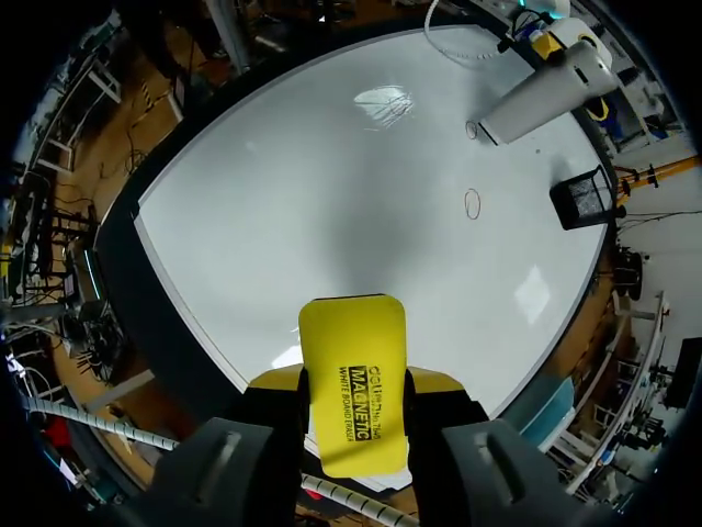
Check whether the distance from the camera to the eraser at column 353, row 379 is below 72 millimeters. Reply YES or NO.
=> NO
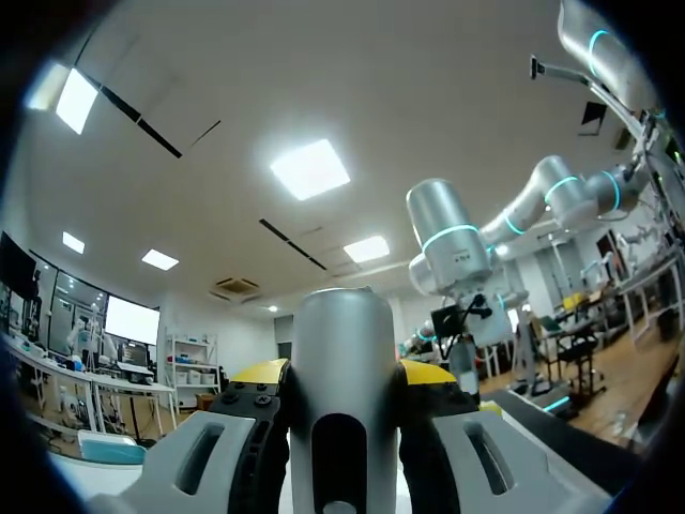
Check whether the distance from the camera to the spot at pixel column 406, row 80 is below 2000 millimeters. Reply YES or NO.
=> YES
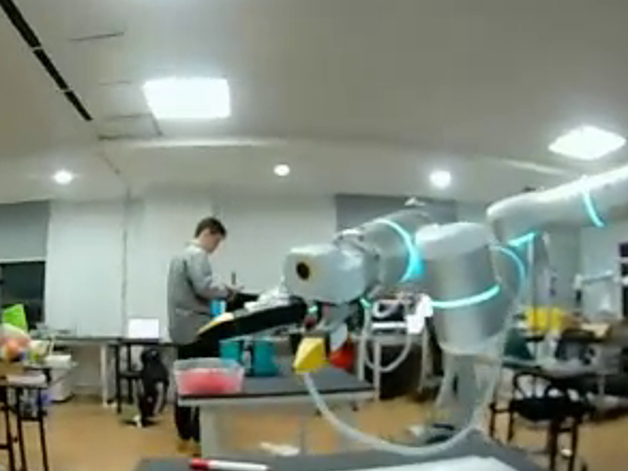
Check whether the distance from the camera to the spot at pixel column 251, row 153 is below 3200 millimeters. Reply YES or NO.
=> NO
